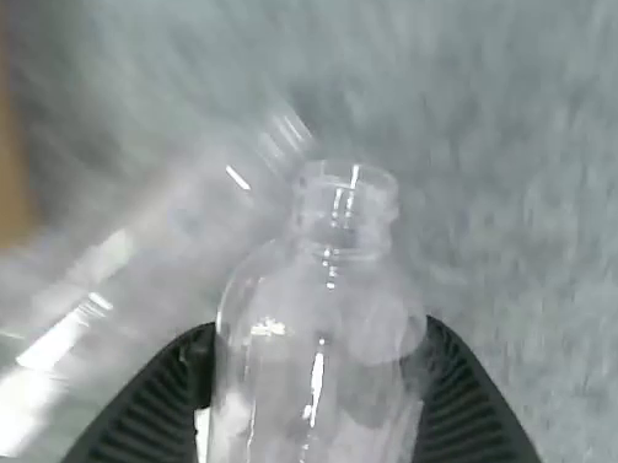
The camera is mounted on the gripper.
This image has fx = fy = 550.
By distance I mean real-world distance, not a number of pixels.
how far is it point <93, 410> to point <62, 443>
roughly 18 millimetres
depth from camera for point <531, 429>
roughly 230 millimetres
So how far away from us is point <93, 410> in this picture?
roughly 214 millimetres
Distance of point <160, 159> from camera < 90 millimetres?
no
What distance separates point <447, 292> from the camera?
roughly 219 millimetres
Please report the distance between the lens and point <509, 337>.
roughly 224 millimetres
